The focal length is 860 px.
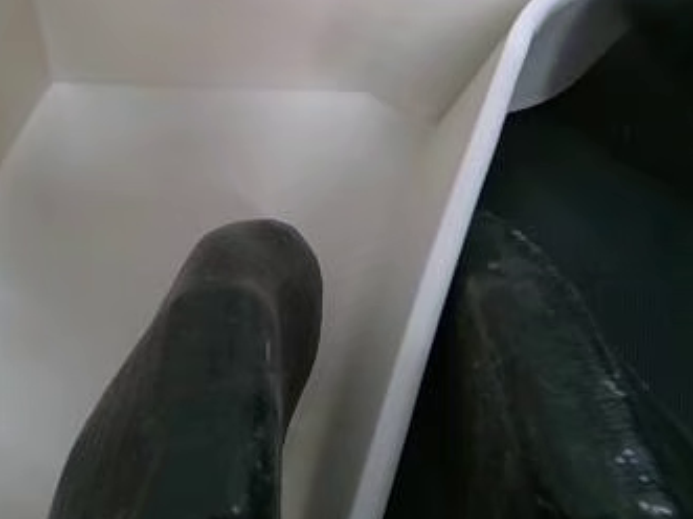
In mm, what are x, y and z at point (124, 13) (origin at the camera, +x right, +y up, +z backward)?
(-31, 35, -116)

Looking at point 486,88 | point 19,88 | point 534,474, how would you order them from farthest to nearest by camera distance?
point 19,88 > point 486,88 > point 534,474

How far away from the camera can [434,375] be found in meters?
0.088

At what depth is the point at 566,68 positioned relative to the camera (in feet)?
0.408

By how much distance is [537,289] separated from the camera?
7.6 cm

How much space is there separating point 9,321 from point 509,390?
0.080 meters

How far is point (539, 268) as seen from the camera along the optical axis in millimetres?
82

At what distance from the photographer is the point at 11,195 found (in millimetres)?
125

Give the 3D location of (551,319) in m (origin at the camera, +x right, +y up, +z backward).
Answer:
(0.017, -0.005, -0.072)

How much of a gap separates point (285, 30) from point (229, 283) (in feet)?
0.180

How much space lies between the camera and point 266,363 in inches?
2.71

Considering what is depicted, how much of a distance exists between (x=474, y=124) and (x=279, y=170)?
4.7 centimetres

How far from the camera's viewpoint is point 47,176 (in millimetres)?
128

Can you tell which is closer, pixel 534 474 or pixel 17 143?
pixel 534 474

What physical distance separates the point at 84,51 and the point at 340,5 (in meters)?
0.041

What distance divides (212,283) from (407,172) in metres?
0.059

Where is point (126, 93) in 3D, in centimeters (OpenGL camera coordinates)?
(-3.5, 2.7, -13.3)

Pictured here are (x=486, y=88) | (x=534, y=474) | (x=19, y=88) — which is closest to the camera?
(x=534, y=474)

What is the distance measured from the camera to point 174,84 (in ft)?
0.436

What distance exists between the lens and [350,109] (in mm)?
134

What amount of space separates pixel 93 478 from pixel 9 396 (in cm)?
6.1

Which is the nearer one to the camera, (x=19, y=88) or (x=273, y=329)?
(x=273, y=329)
